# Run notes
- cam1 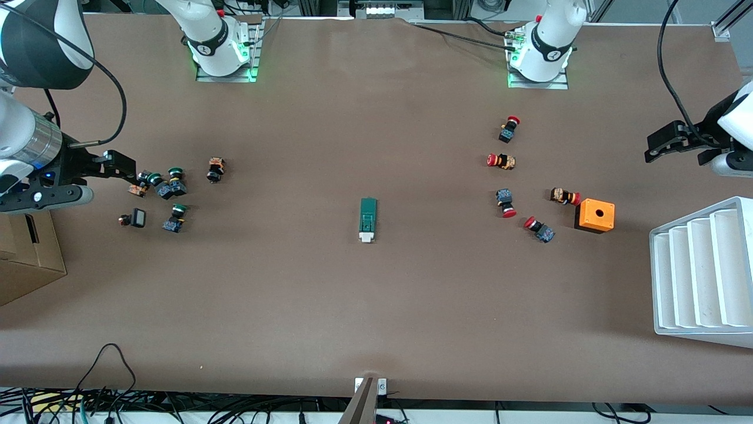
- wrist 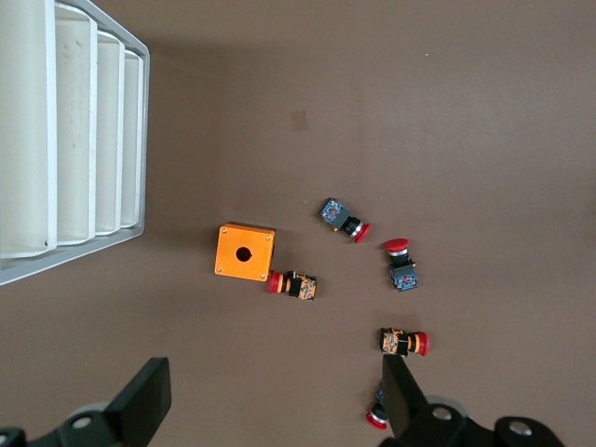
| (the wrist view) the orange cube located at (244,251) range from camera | 528 millimeters |
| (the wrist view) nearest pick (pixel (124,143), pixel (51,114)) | pixel (51,114) |
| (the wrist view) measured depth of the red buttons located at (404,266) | 560 millimeters |
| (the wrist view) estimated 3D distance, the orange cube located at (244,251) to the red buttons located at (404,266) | 247 millimeters |
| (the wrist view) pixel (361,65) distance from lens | 541 millimeters |
